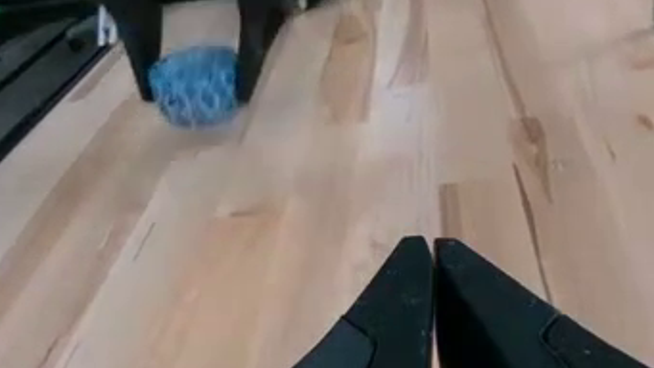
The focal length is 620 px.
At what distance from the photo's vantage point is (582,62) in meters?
0.439

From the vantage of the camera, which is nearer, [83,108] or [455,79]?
[455,79]

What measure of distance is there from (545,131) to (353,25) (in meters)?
0.263

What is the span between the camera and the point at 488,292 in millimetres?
82

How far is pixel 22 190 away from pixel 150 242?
5.18 inches

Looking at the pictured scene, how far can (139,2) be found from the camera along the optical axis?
0.395 m

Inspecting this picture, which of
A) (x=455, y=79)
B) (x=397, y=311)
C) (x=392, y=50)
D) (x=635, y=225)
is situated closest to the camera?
(x=397, y=311)

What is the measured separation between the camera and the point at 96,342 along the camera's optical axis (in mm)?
299

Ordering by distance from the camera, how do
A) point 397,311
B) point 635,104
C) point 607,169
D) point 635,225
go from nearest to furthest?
1. point 397,311
2. point 635,225
3. point 607,169
4. point 635,104

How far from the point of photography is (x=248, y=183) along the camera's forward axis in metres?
0.388

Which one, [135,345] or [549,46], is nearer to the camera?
[135,345]

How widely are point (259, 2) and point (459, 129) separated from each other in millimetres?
148

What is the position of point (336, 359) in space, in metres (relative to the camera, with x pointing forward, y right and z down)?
(0.066, 0.001, 0.018)

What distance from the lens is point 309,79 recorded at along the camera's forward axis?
1.637 feet

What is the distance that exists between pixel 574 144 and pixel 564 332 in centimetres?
31.1

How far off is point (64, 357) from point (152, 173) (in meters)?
0.151

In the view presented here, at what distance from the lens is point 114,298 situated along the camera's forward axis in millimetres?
323

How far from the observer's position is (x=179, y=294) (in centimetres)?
31.6

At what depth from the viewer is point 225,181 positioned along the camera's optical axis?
15.56 inches

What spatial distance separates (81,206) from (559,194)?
28.7 cm

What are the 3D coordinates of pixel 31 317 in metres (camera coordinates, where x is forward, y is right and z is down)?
(0.323, -0.145, 0.066)

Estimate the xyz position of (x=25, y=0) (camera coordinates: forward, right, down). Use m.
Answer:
(0.795, -0.369, -0.227)

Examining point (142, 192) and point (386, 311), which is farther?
point (142, 192)
